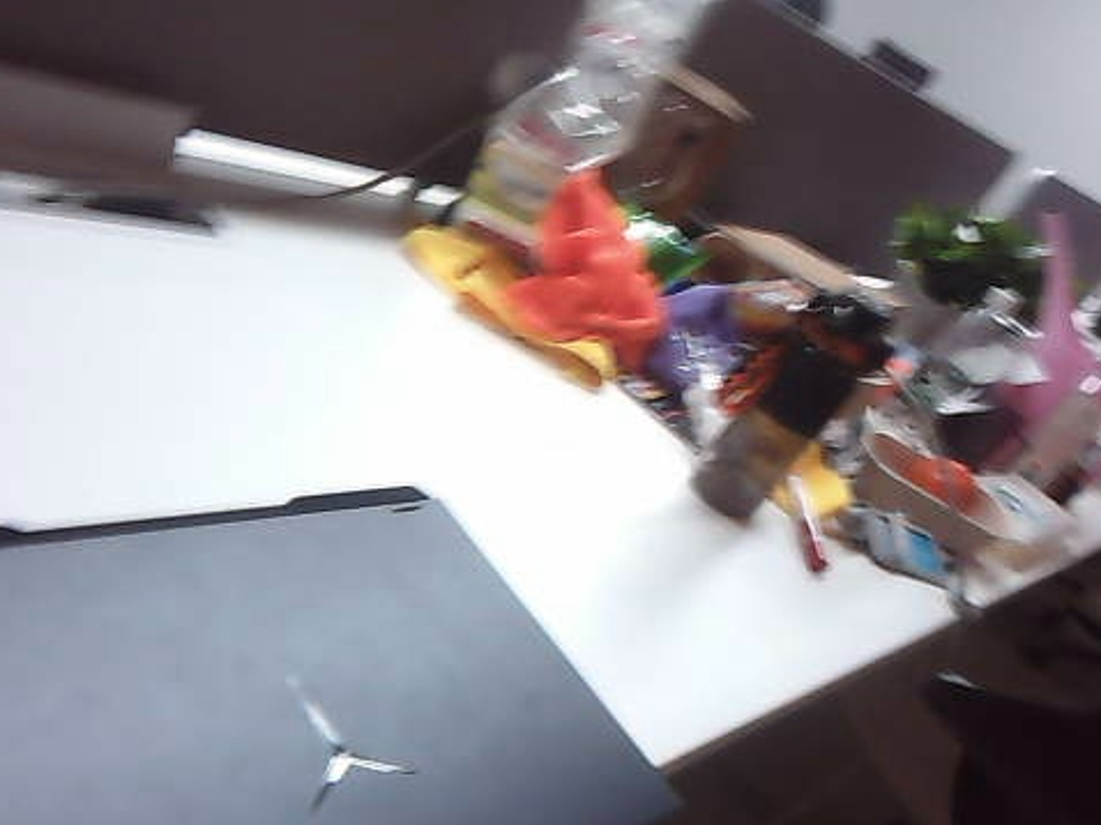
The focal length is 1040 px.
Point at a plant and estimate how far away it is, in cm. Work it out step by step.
Location: (963, 252)
Edges: (894, 249), (1040, 269)
Span in pixels = sqrt((1040 - 894)^2 + (269 - 249)^2) = 147 px
Real span ≈ 19.6 cm
Depth = focal length * real span / span in pixels = 1040 * 19.6 / 147 = 138.7 cm
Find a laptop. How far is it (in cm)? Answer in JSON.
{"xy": [120, 747], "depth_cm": 42.2}
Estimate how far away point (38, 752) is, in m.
0.403
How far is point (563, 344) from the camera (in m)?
1.019
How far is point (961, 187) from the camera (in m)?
1.606
